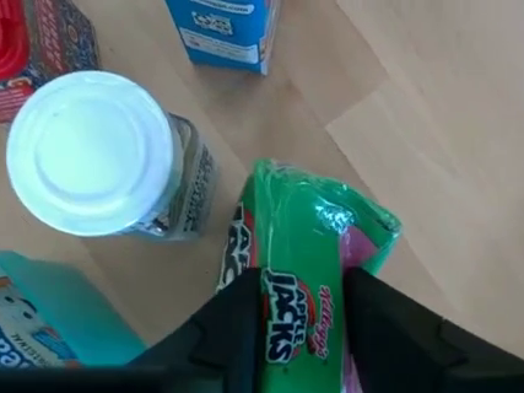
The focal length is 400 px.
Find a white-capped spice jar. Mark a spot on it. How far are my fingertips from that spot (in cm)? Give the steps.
Where the fingertips would meet: at (308, 286), depth ~ 10.9 cm
White-capped spice jar: at (93, 152), depth ~ 10.2 cm
Ahead = object depth - fingertip depth = 10.2 - 10.9 = -0.7 cm
Right of the fingertips ~ -5.6 cm
Down from the fingertips ~ -3.5 cm
Straight-line distance = sqrt(ahead**2 + right**2 + down**2) = sqrt((-0.7)**2 + (-5.6)**2 + (-3.5)**2) = 6.6 cm
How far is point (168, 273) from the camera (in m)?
0.21
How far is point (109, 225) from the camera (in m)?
0.10
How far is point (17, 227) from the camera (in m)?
0.21
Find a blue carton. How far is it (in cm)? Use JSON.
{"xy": [228, 31], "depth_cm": 16.8}
